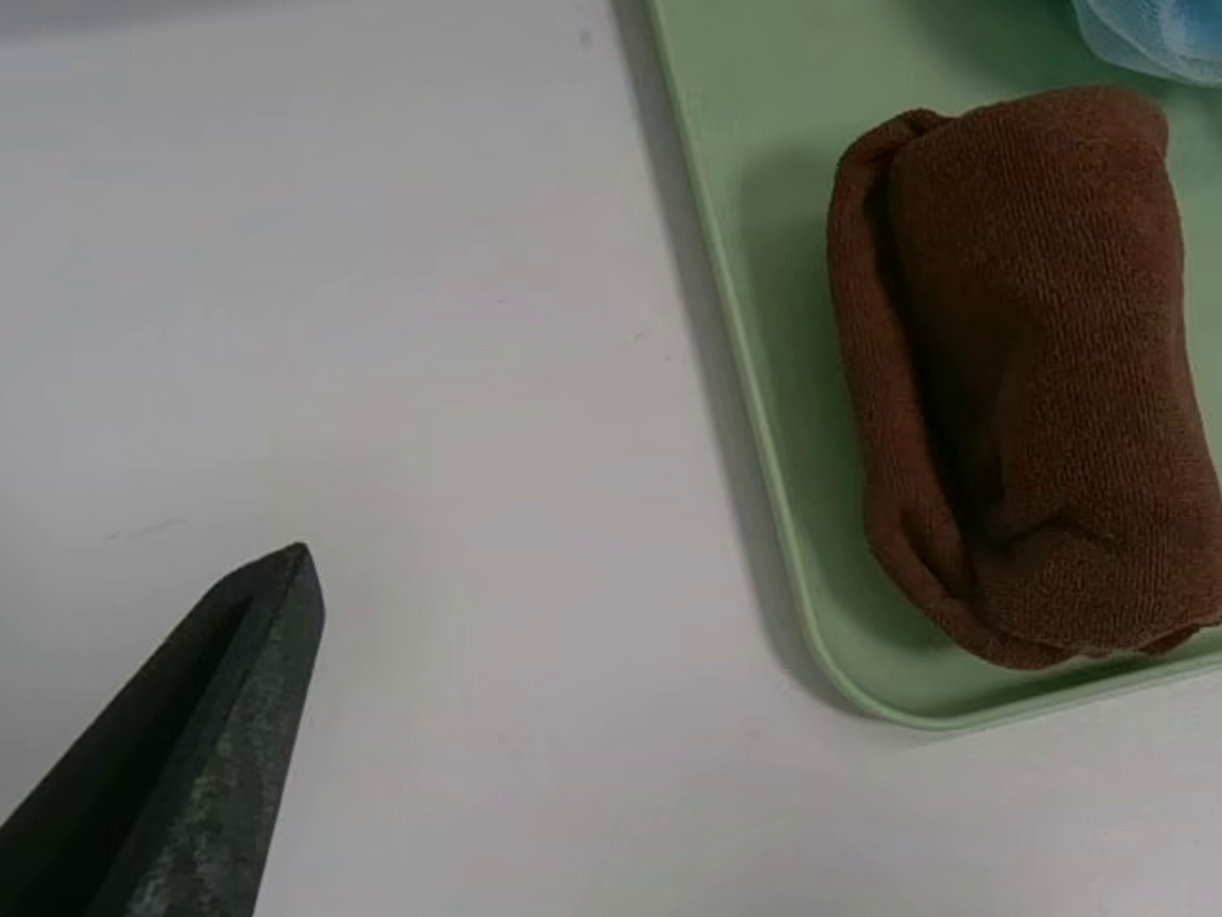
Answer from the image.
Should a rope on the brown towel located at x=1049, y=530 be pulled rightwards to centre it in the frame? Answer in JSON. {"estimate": "no"}
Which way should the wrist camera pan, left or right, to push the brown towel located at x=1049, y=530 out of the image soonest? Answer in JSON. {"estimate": "left"}
